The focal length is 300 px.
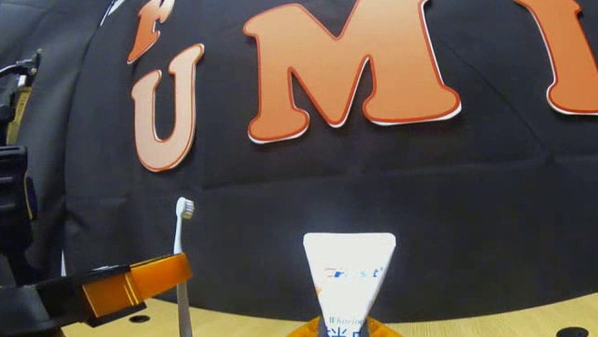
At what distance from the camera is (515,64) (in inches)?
14.10

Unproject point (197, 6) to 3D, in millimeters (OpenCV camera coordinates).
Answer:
(-297, -512, 661)

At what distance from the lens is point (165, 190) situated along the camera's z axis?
0.691m

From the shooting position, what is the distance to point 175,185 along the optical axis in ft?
2.210

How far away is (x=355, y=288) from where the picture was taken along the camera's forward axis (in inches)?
5.23

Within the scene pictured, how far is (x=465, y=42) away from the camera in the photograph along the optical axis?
0.392 meters

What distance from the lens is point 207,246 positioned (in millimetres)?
637

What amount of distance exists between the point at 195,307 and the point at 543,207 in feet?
2.765

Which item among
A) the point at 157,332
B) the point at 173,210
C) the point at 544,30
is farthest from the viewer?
the point at 173,210

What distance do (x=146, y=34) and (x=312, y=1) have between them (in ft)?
1.975

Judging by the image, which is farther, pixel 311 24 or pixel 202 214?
pixel 202 214

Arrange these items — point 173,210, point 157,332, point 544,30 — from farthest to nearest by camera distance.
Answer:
point 173,210
point 157,332
point 544,30

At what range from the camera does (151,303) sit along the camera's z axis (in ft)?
2.336

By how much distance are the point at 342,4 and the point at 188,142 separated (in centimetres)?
46.8

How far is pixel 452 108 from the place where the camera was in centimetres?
40.8

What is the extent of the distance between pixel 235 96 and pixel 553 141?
1.965 ft

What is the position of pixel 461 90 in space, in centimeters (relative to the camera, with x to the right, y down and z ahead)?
(25.2, -14.9, 40.2)

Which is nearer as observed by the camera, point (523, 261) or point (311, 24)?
point (523, 261)

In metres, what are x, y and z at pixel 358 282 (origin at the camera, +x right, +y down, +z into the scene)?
(0.029, 0.065, 0.135)

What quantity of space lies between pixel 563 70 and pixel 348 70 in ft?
1.272

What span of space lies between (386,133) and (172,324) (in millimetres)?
665

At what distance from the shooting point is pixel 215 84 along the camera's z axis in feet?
1.991

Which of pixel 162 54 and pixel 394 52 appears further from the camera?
pixel 162 54
